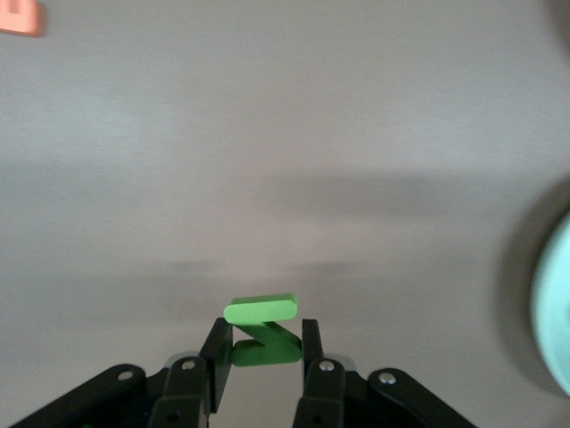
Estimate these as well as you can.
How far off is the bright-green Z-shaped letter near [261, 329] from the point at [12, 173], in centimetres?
Approximately 19.6 centimetres.
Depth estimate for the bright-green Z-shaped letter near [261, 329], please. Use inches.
Roughly 5.9 inches from the viewpoint.
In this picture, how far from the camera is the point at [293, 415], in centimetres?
About 26.2 centimetres from the camera.
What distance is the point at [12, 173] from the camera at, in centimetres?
Close to 22.0 centimetres.
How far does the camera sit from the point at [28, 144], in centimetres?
I'd estimate 21.8 centimetres.
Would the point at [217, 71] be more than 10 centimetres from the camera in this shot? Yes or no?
yes
